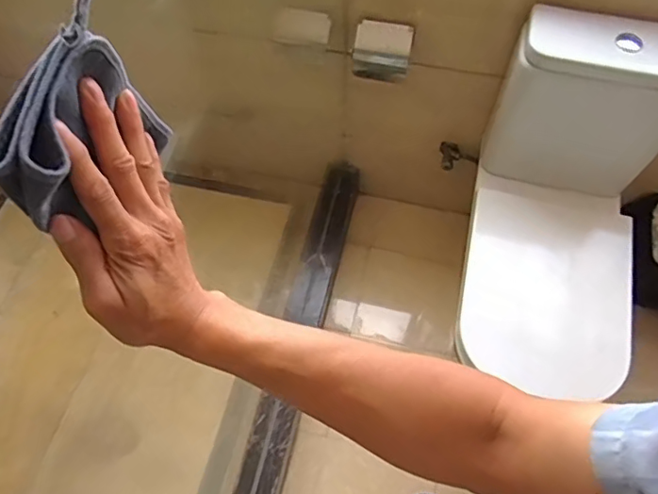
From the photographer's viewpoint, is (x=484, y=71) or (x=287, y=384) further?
(x=484, y=71)

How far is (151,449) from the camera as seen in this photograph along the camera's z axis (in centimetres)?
146.2

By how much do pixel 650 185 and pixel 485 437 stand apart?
4.667 ft

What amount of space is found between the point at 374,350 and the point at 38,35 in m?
1.394

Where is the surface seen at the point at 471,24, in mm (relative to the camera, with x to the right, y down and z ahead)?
(311, -485, 1164)

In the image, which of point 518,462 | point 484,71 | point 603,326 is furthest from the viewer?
point 484,71

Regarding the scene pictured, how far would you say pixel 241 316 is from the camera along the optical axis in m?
0.396

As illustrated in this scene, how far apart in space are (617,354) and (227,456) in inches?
36.47

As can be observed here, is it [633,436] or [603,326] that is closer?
[633,436]

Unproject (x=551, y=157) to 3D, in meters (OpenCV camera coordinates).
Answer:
(0.514, -0.206, 1.239)

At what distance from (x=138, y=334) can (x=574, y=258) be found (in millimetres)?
1051

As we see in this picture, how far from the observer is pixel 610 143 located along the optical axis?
1.161 meters

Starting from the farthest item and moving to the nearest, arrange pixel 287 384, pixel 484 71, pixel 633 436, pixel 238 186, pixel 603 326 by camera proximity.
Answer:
pixel 238 186 → pixel 484 71 → pixel 603 326 → pixel 287 384 → pixel 633 436

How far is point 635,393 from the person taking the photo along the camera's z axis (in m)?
1.450

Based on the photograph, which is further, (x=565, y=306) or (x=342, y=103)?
(x=342, y=103)

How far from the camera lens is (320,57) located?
130.0cm

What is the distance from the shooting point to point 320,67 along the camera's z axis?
4.393ft

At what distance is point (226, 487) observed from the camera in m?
1.317

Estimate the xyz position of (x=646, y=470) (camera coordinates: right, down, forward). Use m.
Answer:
(0.157, 0.111, 0.264)

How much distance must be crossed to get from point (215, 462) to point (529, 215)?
3.200 feet

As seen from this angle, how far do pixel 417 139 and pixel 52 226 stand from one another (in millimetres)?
1289

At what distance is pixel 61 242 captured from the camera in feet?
1.064

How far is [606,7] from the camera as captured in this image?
1046mm
